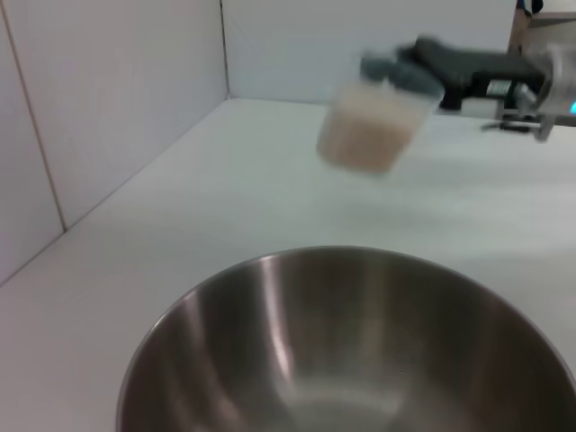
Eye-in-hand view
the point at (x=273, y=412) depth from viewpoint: 35.5 centimeters
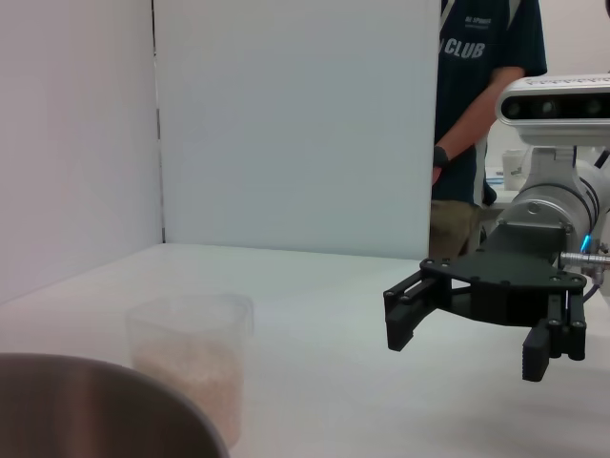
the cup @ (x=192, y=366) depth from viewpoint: 34.4 centimeters
